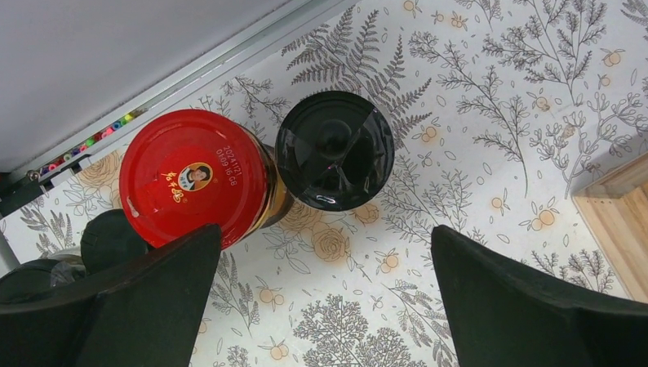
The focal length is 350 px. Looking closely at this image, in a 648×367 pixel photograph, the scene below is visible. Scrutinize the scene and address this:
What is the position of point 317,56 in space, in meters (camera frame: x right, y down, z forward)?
(-0.005, -0.104, 0.289)

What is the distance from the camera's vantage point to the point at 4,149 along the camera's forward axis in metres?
0.31

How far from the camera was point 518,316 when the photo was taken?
3.12 inches

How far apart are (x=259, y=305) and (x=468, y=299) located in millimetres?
215

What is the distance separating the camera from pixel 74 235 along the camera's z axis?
11.61 inches

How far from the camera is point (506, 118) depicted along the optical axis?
0.922 feet

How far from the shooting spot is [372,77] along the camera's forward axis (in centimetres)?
28.6

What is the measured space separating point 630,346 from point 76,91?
0.36 m

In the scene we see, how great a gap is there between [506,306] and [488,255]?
21 millimetres

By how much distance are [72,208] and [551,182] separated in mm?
396

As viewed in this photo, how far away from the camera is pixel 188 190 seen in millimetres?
154

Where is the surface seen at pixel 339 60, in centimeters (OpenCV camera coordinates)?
(1.3, -10.1, 28.8)

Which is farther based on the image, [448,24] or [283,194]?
[448,24]

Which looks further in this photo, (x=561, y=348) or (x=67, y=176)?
(x=67, y=176)

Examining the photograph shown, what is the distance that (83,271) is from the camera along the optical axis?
193 millimetres

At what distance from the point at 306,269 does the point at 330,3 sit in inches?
8.96

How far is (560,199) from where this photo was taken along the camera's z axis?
10.95 inches

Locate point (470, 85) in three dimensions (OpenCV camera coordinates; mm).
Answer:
(120, -80, 283)

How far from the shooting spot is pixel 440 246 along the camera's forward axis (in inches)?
5.33

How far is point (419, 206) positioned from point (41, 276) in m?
0.25

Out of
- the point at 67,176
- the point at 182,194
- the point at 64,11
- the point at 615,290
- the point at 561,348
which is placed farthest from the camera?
the point at 67,176

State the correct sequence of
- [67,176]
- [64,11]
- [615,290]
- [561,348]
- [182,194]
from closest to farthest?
[561,348] → [182,194] → [64,11] → [615,290] → [67,176]

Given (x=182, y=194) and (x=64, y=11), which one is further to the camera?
(x=64, y=11)
